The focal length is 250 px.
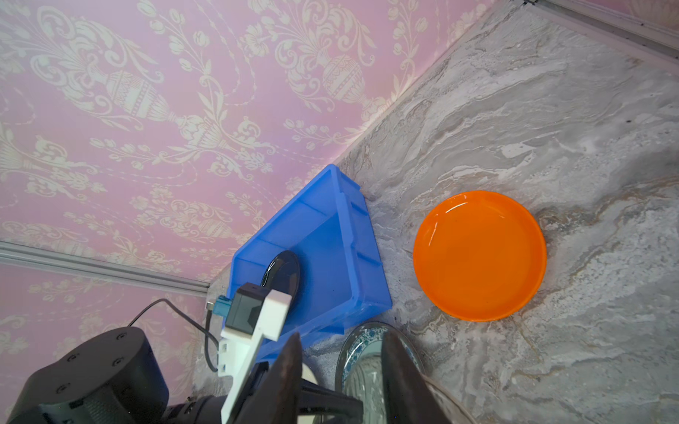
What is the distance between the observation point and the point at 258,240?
575 mm

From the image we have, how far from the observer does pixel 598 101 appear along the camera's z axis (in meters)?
0.280

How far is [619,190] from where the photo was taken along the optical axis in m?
0.246

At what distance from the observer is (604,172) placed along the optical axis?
10.15 inches

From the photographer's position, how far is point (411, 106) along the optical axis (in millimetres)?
496

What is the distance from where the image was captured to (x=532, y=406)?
0.243 m

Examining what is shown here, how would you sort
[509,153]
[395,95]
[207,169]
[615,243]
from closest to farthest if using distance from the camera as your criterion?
[615,243]
[509,153]
[395,95]
[207,169]

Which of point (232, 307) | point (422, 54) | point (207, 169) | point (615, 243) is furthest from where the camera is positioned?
point (207, 169)

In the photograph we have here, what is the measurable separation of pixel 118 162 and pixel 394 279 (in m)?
0.631

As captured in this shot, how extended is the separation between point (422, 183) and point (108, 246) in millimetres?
892

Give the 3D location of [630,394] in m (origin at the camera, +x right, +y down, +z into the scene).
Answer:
(0.233, 0.137, 0.205)

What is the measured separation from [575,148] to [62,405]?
486mm

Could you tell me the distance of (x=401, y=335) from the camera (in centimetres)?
33.8

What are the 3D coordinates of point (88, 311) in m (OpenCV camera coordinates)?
(-0.720, 0.267, 0.733)

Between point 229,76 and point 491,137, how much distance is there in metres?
0.459

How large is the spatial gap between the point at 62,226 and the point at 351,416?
0.868m

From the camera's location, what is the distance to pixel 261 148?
0.589 m

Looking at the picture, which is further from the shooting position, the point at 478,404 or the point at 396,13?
the point at 396,13

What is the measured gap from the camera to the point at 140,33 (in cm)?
39.6

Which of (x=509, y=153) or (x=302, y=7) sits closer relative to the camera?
(x=509, y=153)

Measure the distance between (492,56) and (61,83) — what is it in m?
0.730

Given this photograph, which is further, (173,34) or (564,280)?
(173,34)

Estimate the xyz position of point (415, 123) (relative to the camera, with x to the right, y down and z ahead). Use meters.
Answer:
(0.145, -0.158, 0.471)
